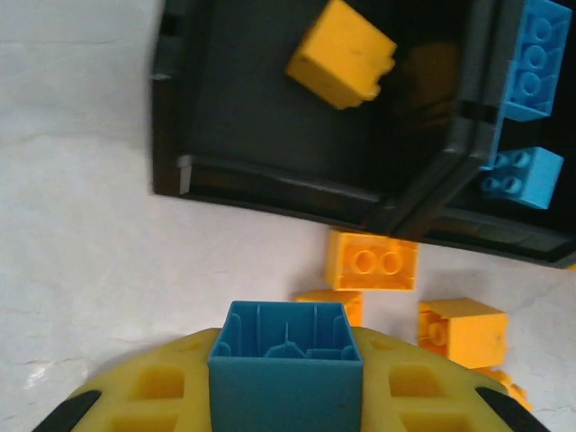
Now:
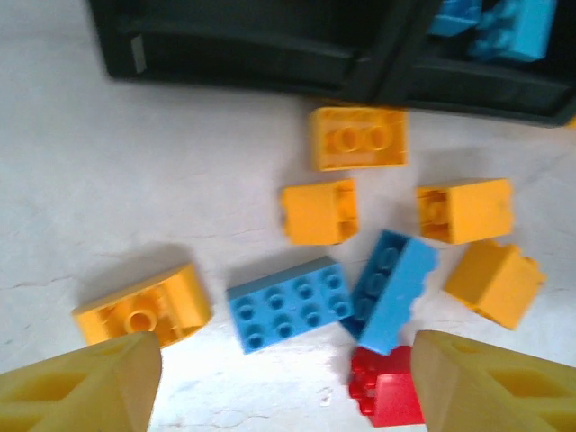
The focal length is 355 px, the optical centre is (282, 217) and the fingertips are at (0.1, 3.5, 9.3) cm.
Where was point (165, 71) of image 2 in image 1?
[204, 195]
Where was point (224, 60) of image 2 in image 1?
[260, 191]
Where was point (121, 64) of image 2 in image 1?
[167, 185]
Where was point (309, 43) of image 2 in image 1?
[341, 187]
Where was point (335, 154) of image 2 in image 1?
[349, 274]
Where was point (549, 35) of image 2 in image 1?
[555, 189]
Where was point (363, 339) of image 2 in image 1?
out of view
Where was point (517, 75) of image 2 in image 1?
[527, 228]
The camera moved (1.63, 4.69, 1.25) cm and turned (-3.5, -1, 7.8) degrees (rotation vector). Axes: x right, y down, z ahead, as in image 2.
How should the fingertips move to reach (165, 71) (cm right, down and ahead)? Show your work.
In image 1: (204, 195)
Lens distortion: small
With the camera's turn undone = (204, 195) rotated by (3.5, 1, -7.8) degrees = (206, 184)
Parallax in y = 184 − 71 = 113 px
Pixels from centre = 184 − 217 = -33 px
Depth = (focal length × move down − pixels from centre × move ahead) ÷ parallax = (355 × 4.69 − (-33) × 1.25) ÷ 113 = (1664.95 − (-41.25)) ÷ 113 = 1706.2 ÷ 113 = 15.1 cm
Right of the camera = (x − centre x) × depth ÷ focal length = (165 − 282) × 15.1 ÷ 355 = -5.0 cm
Down from the camera = (y − centre y) × depth ÷ focal length = (71 − 217) × 15.1 ÷ 355 = -6.2 cm
Offset = (right, down, depth) − fingertips = (-5.0, -6.2, 15.1) − (0.1, 3.5, 9.3) = (-5.1, -9.7, 5.8) cm
If I closed now, would that point be between the fingertips? no
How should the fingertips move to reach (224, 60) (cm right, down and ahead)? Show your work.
In image 1: (260, 191)
Lens distortion: small
With the camera's turn undone = (260, 191) rotated by (3.5, 1, -7.8) degrees = (261, 172)
Parallax in y = 172 − 60 = 112 px
Pixels from centre = 172 − 217 = -45 px
Depth = (focal length × move down − pixels from centre × move ahead) ÷ parallax = (355 × 4.69 − (-45) × 1.25) ÷ 112 = (1664.95 − (-56.25)) ÷ 112 = 1721.2 ÷ 112 = 15.4 cm
Right of the camera = (x − centre x) × depth ÷ focal length = (224 − 282) × 15.4 ÷ 355 = -2.5 cm
Down from the camera = (y − centre y) × depth ÷ focal length = (60 − 217) × 15.4 ÷ 355 = -6.8 cm
Offset = (right, down, depth) − fingertips = (-2.5, -6.8, 15.4) − (0.1, 3.5, 9.3) = (-2.6, -10.3, 6.1) cm
If I closed now, would that point be between the fingertips? no
